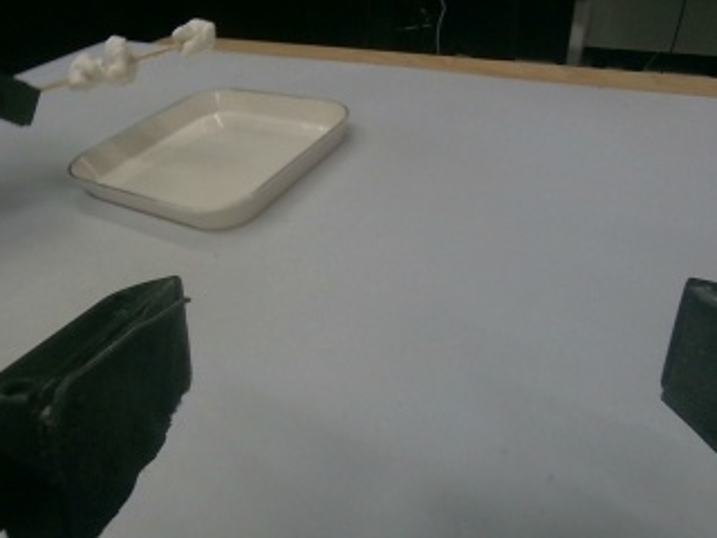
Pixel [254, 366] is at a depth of 0.20 m.
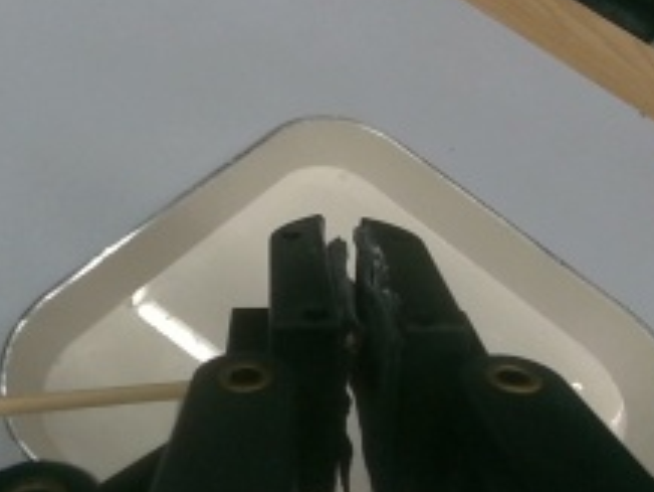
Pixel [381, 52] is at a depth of 0.29 m.
